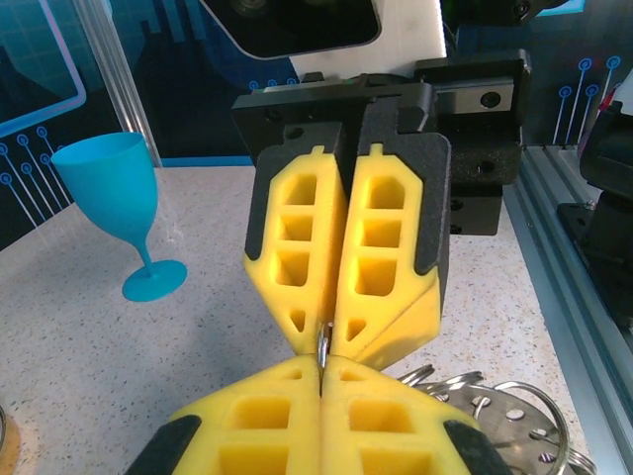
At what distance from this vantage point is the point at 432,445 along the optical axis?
0.058 meters

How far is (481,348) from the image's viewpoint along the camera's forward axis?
320 millimetres

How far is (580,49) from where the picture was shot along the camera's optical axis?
55.4 cm

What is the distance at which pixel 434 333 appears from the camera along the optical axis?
0.111 m

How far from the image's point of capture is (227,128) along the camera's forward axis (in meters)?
0.762

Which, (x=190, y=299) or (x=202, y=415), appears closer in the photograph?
(x=202, y=415)

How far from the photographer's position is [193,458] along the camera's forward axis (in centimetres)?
5.5

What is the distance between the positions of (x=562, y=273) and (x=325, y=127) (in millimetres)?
376

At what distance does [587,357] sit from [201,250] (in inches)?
16.52

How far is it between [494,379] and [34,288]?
0.517 meters

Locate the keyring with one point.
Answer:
(323, 342)

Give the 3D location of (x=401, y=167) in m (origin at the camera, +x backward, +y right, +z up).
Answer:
(-0.104, 0.023, 0.019)

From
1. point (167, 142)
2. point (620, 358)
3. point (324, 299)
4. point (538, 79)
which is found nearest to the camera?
point (324, 299)

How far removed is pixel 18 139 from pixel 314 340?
0.683 meters

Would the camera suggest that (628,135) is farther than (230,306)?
No

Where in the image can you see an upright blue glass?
(120, 198)

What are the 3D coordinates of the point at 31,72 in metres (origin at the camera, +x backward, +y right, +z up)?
(-0.596, -0.446, 0.257)

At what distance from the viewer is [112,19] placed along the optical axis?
27.17 inches

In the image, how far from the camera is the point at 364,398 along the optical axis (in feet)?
0.234
